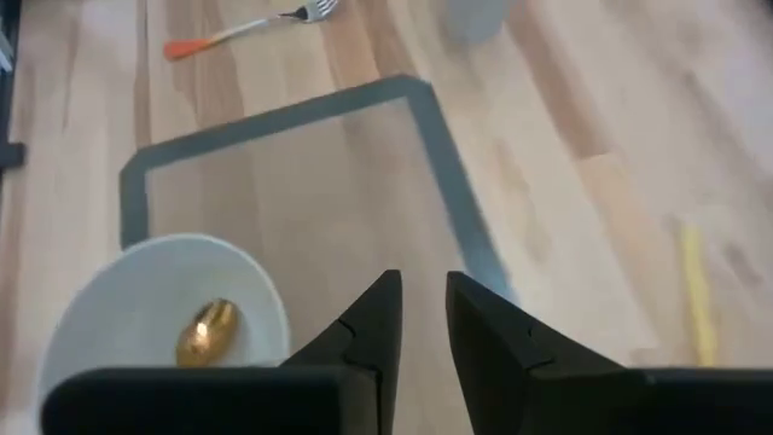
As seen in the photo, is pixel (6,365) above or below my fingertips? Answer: below
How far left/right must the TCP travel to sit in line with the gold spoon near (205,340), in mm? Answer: 142 mm left
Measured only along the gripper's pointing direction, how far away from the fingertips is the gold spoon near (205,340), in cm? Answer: 13.8 cm
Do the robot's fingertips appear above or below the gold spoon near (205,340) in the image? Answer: above
